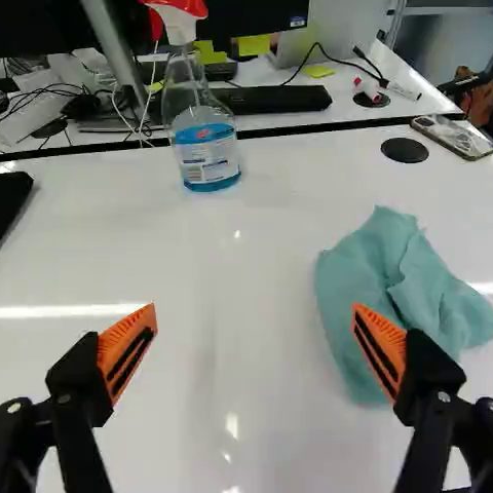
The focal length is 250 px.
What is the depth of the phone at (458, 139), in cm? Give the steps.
Physical span ≈ 16.3 cm
Edge pixels: (416, 118), (487, 154)
Apparent span = √((487 - 416)² + (154 - 118)²) = 80 px
Depth = focal length · physical span / apparent span = 250 · 16.3 / 80 = 50.9 cm
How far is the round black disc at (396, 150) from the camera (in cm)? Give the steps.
Physical span ≈ 9.3 cm
Edge pixels: (380, 150), (427, 150)
Apparent span = 427 - 380 = 47 px
Depth = focal length · physical span / apparent span = 250 · 9.3 / 47 = 49.5 cm
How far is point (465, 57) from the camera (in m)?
1.689
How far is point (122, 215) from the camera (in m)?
0.423
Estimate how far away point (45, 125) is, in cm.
61.6
